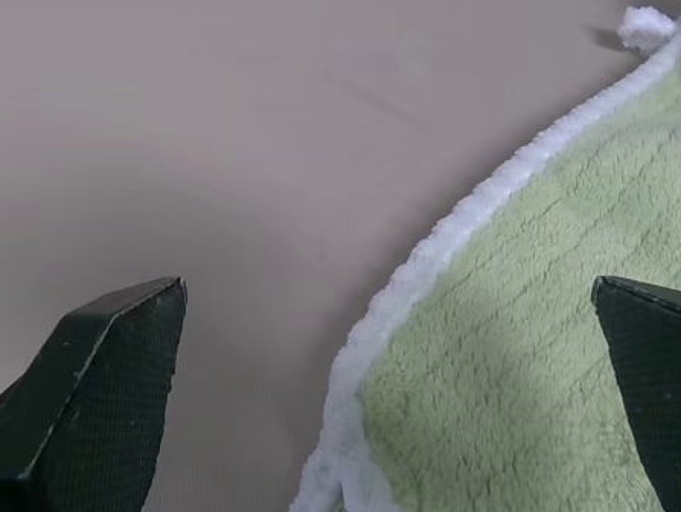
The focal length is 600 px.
What distance separates the spot at (651, 464) from the camera (m)? Number only. Answer: 0.086
What's the depth of the spot at (285, 209) in this frame (m)? Number only. Answer: 0.164
From this vantage point, how far off is the spot at (232, 218) (m)? Number only. Answer: 0.162
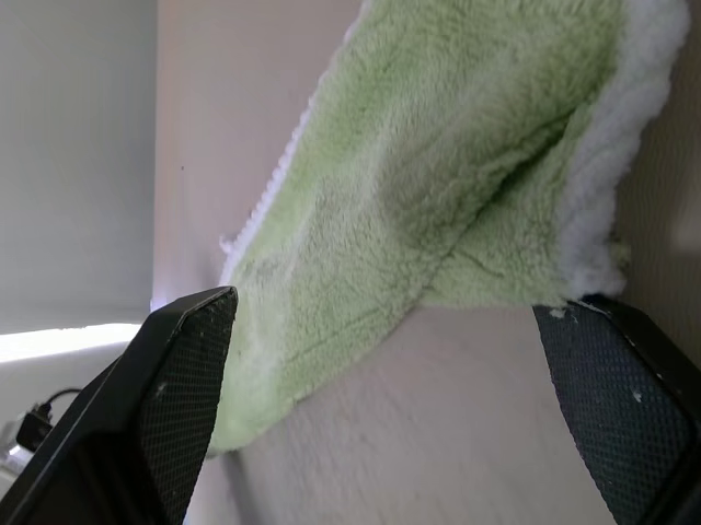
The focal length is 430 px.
What distance separates the spot at (324, 142) from the camera (m)? Number only. Answer: 0.152
What's the depth of the spot at (457, 86) in this frame (m)? Number only. Answer: 0.092
From this vantage point, how far off is the spot at (474, 241) (m)? Number only. Answer: 0.086
